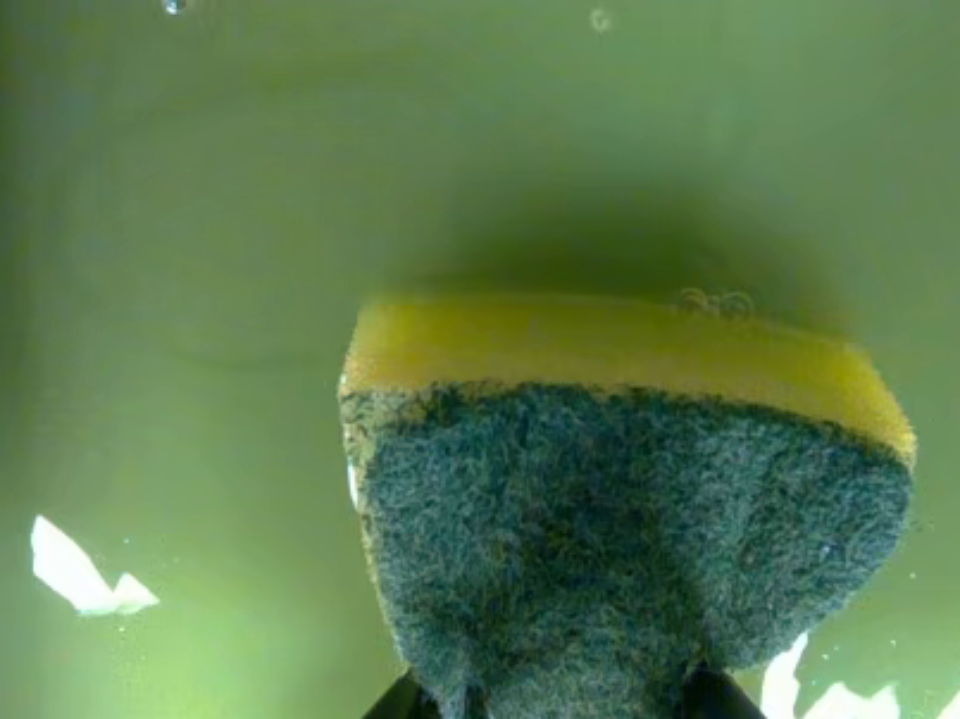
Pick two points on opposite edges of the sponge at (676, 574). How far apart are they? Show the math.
Real size ≈ 5.0 cm
Endpoints: (370, 574), (873, 574)
Size in the image = 873 − 370 = 503 px
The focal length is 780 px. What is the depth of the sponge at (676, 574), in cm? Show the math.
Distance = focal length × real size ÷ size in the image = 780 × 5.0 ÷ 503 = 7.8 cm
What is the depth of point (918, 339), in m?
0.090
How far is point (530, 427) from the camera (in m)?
0.068
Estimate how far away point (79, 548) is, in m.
0.101
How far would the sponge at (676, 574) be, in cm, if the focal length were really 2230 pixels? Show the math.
Distance = focal length × real size ÷ size in the image = 2230 × 5.0 ÷ 503 = 22.2 cm
